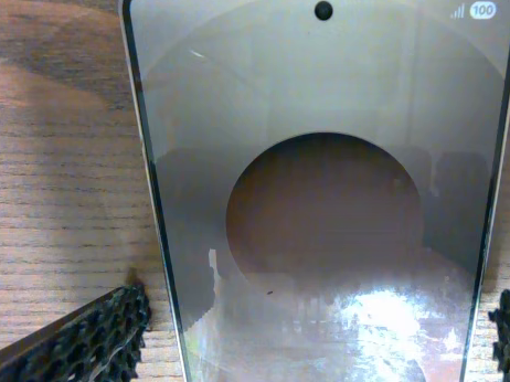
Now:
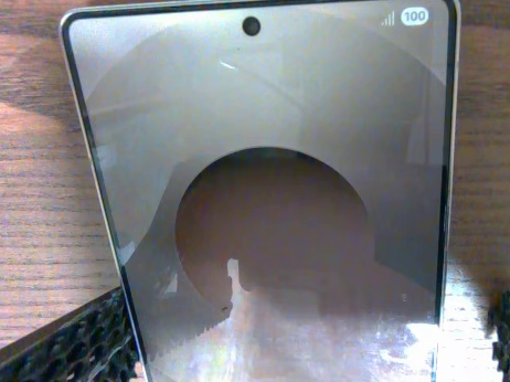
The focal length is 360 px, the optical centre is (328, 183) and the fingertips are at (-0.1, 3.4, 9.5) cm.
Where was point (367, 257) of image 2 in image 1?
[414, 241]
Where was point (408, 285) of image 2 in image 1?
[452, 268]
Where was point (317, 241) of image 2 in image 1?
[370, 224]
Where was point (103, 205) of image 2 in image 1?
[150, 184]
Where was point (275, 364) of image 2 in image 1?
[316, 347]
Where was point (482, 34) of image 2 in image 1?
out of view
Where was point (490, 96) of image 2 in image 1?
out of view
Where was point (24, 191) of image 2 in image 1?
[57, 170]
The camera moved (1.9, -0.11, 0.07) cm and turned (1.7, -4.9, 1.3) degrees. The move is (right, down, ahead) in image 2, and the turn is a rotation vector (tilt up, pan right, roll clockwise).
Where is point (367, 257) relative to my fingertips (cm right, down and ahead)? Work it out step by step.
In image 1: (414, 241)
Lens distortion: small
Without the rotation = (414, 241) rotated by (-1.7, 4.9, -1.3) degrees = (449, 251)
Shift in x = 449 - 367 = 82 px
Pixels from centre = 449 - 328 = 121 px
Depth = (focal length × move right - pixels from centre × move ahead) / shift = (360 × 1.9 - 121 × 0.07) / 82 = (684 - 8.47) / 82 = 675.53 / 82 = 8.2 cm
Right of the camera = (x - centre x) × depth / focal length = (367 - 328) × 8.2 / 360 = 0.9 cm
Down from the camera = (y - centre y) × depth / focal length = (257 - 183) × 8.2 / 360 = 1.7 cm
From the fingertips = (right, down, depth) - fingertips = (0.9, 1.7, 8.2) - (-0.1, 3.4, 9.5) = (1.0, -1.7, -1.3) cm
Is that point where the fingertips would close? no
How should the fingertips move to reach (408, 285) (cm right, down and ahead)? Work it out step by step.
In image 1: (452, 268)
Lens distortion: small
Without the rotation = (452, 268) rotated by (-1.7, 4.9, -1.3) degrees = (491, 279)
Shift in x = 491 - 408 = 83 px
Pixels from centre = 491 - 328 = 163 px
Depth = (focal length × move right - pixels from centre × move ahead) / shift = (360 × 1.9 - 163 × 0.07) / 83 = (684 - 11.41) / 83 = 672.59 / 83 = 8.1 cm
Right of the camera = (x - centre x) × depth / focal length = (408 - 328) × 8.1 / 360 = 1.8 cm
Down from the camera = (y - centre y) × depth / focal length = (285 - 183) × 8.1 / 360 = 2.3 cm
From the fingertips = (right, down, depth) - fingertips = (1.8, 2.3, 8.1) - (-0.1, 3.4, 9.5) = (1.9, -1.1, -1.4) cm
Is that point where the fingertips would close? maybe
